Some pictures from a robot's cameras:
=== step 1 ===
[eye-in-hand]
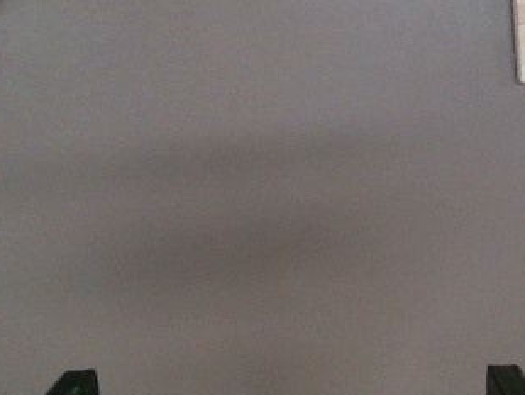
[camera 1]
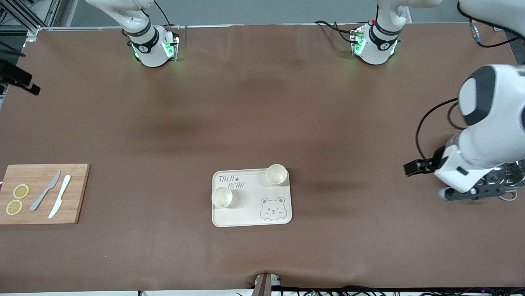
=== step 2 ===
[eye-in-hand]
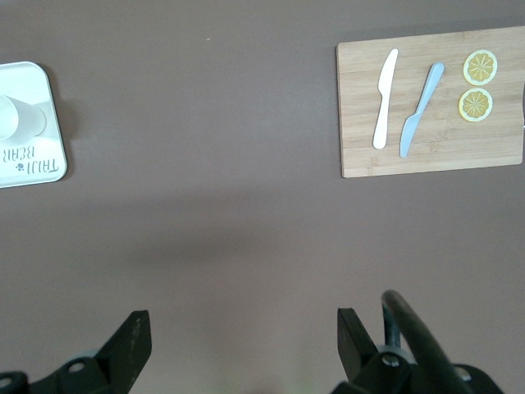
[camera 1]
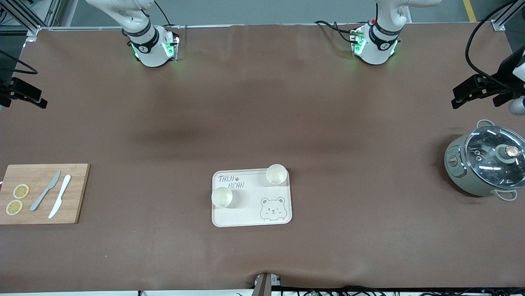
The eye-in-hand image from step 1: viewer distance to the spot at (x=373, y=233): 64.7 centimetres
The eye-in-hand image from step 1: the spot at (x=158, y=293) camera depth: 70.2 centimetres
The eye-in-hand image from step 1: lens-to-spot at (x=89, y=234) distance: 70.0 centimetres
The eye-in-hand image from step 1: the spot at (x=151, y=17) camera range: 63.6 centimetres
